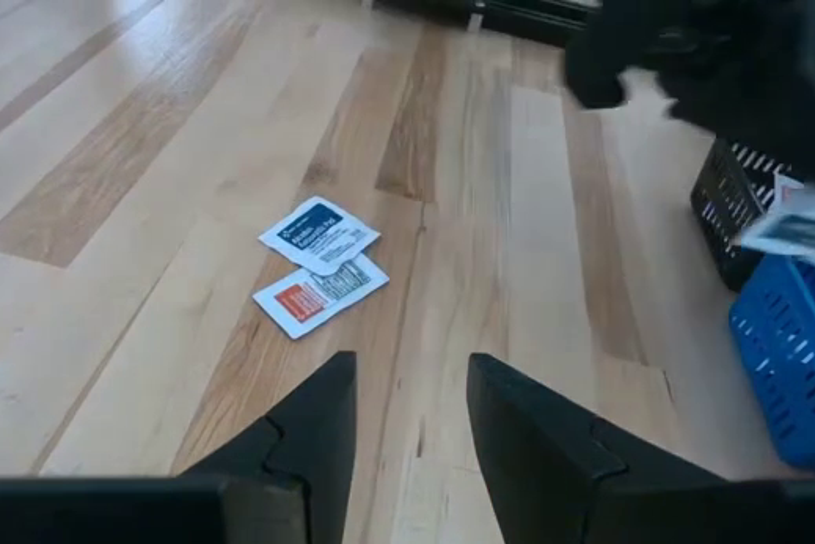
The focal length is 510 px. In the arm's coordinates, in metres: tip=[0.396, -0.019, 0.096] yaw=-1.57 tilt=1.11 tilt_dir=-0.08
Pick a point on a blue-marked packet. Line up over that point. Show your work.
Blue-marked packet: pixel (321, 236)
Going straight down, the gripper lands at: (345, 530)
Error right in the image ≈ -0.019 m
Error up in the image ≈ 0.152 m
Image right, in the arm's axes = (cos(yaw), sin(yaw)) = (cos(-1.57), sin(-1.57)) = (0.001, -1.000)
Image up, in the arm's axes = (-sin(yaw), cos(yaw)) = (1.000, 0.001)
Move = error right · image right + error up · image up = -0.019 · (0.001, -1.000) + 0.152 · (1.000, 0.001) = (0.152, 0.019) m
Target = tip + move = (0.396, -0.019) + (0.152, 0.019) = (0.548, 0.000) m
Length of the move = √(0.152² + 0.019²) = 0.153 m
Lined up to begin with (within 0.02 m)? 0.153 ≥ 0.02, so no
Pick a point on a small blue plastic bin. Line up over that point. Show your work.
Small blue plastic bin: pixel (809, 390)
Going straight down, the gripper lands at: (345, 530)
Error right in the image ≈ 0.197 m
Error up in the image ≈ 0.055 m
Image right, in the arm's axes = (cos(yaw), sin(yaw)) = (cos(-1.57), sin(-1.57)) = (0.001, -1.000)
Image up, in the arm's axes = (-sin(yaw), cos(yaw)) = (1.000, 0.001)
Move = error right · image right + error up · image up = 0.197 · (0.001, -1.000) + 0.055 · (1.000, 0.001) = (0.055, -0.197) m
Target = tip + move = (0.396, -0.019) + (0.055, -0.197) = (0.451, -0.216) m
Length of the move = √(0.055² + (-0.197)²) = 0.205 m
Lined up to begin with (within 0.02 m)? 0.205 ≥ 0.02, so no
